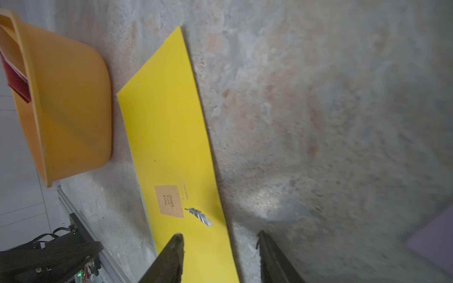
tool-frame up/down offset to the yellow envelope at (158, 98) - up 6 cm
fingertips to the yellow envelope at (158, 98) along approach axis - 8 cm
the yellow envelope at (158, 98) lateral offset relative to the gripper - left 5 cm
